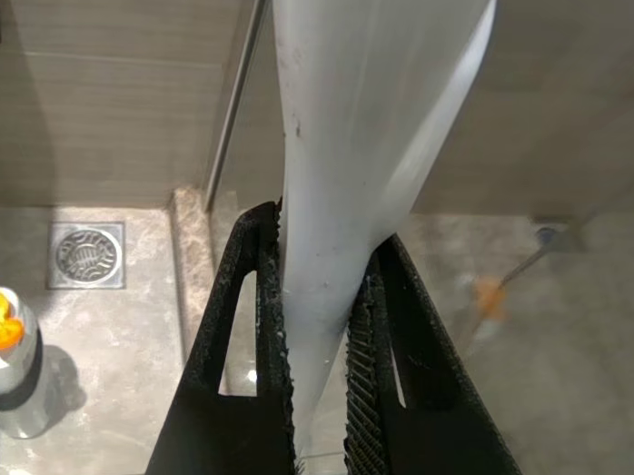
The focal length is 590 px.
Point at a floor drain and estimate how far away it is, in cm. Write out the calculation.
Position in the image: (87, 265)
Opposite edges: (49, 255), (123, 255)
Apparent size = 123 - 49 = 74 px
True size ≈ 9.6 cm
Distance = focal length * true size / apparent size = 590 * 9.6 / 74 = 76.5 cm
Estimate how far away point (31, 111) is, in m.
0.65
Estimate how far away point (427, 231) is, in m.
0.92
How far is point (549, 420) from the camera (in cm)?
79.5
